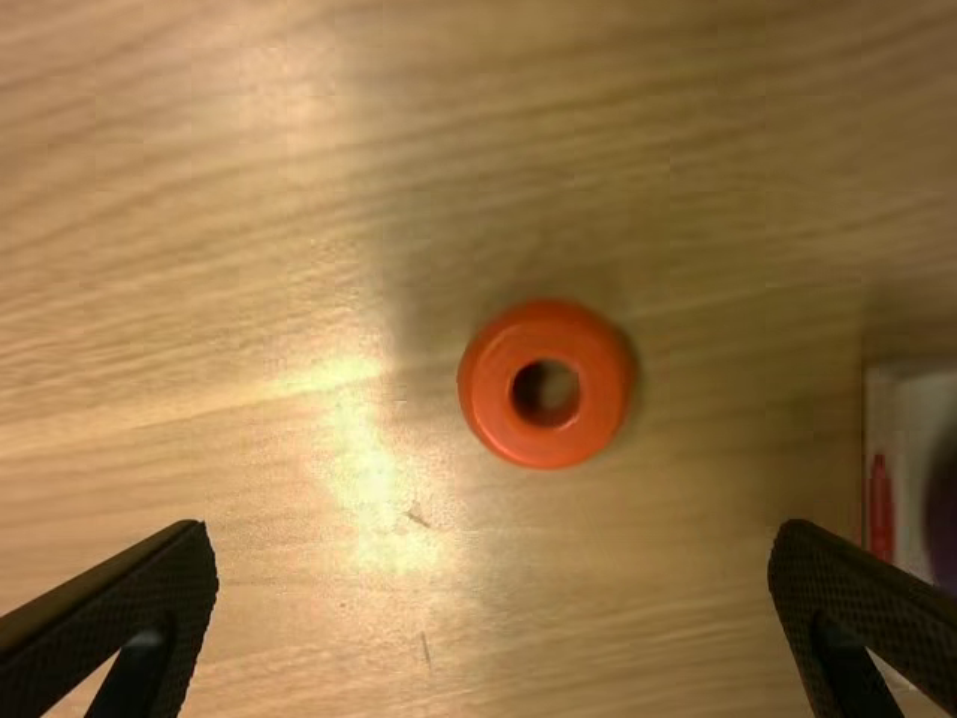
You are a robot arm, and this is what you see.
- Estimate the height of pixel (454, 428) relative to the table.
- 0.0 cm
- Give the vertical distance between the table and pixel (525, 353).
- 1.9 cm
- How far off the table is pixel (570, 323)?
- 1.8 cm
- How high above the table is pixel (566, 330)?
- 1.9 cm
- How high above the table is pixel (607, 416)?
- 1.9 cm
